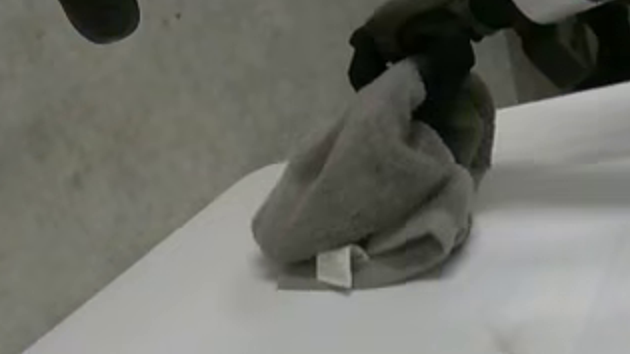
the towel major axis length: 21.2 centimetres
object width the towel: 12.3 centimetres
